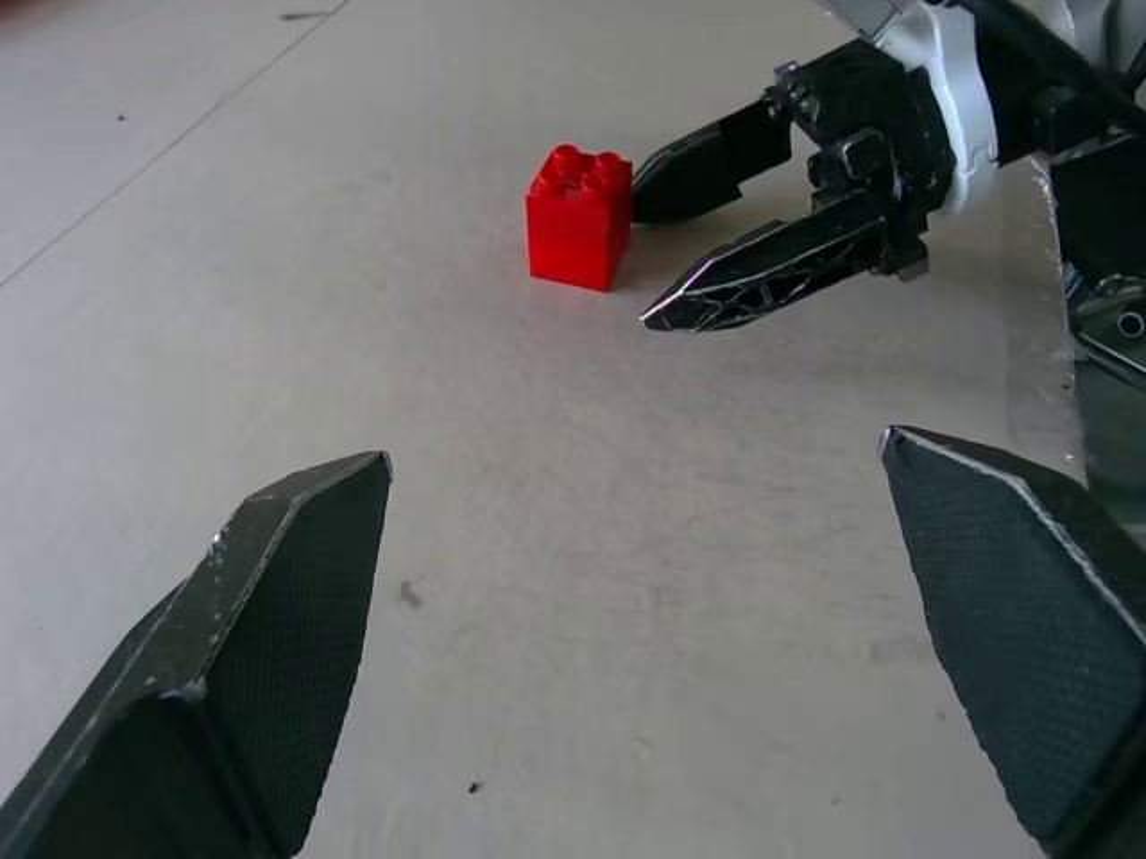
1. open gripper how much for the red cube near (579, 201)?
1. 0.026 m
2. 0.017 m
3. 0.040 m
3
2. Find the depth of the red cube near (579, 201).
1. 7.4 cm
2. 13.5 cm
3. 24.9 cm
3
